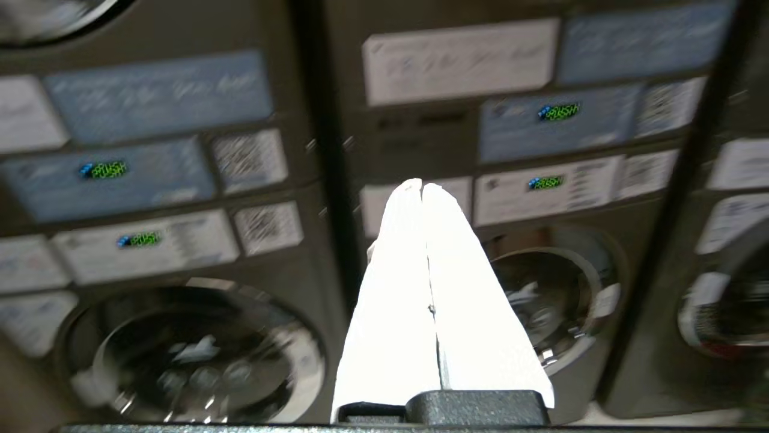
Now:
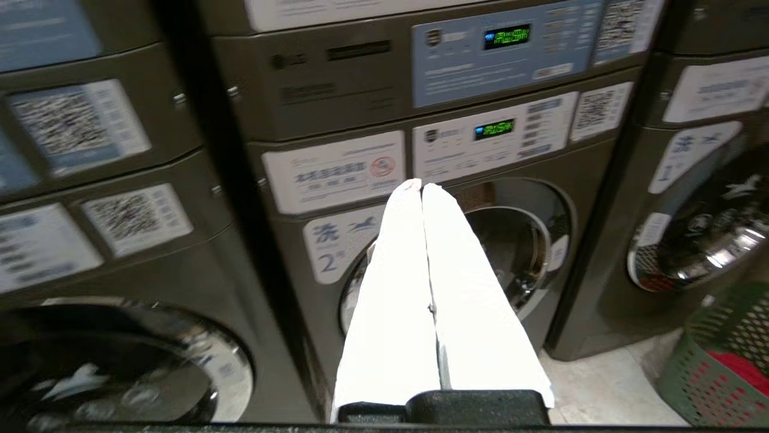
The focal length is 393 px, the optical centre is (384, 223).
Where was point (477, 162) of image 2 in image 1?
[530, 209]
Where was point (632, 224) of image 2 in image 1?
[684, 282]
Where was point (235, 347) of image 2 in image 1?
[315, 342]
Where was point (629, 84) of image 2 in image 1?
[671, 153]
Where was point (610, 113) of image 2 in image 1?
[654, 177]
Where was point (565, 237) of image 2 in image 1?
[614, 285]
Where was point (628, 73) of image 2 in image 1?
[669, 143]
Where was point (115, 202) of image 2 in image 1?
[257, 212]
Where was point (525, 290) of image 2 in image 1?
[572, 335]
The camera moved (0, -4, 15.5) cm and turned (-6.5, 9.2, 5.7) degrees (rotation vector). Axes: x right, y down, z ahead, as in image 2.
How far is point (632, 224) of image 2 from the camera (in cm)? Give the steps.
Match in image 1: (684, 282)
Lens distortion: small
With the camera's turn undone = (684, 282) rotated by (6.5, -9.2, -5.7) degrees = (595, 209)
Parallax in x = 595 - 632 = -37 px
Pixels from centre = 595 - 384 = 211 px
Depth = (focal length · move right - pixels from centre · move ahead) / parallax = (393 · 0 - 211 · 15.5) / (-37) = (0 - 3270.5) / (-37) = -3270.5 / (-37) = 88.4 cm
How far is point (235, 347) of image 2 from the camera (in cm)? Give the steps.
Match in image 1: (315, 342)
Lens distortion: small
With the camera's turn undone = (315, 342) rotated by (6.5, -9.2, -5.7) degrees = (261, 308)
Parallax in y = 308 - 347 = -39 px
Pixels from centre = 308 - 223 = 85 px
Depth = (focal length · move down - pixels from centre · move ahead) / parallax = (393 · (-4) - 85 · 15.5) / (-39) = (-1572 - 1317.5) / (-39) = -2889.5 / (-39) = 74.1 cm
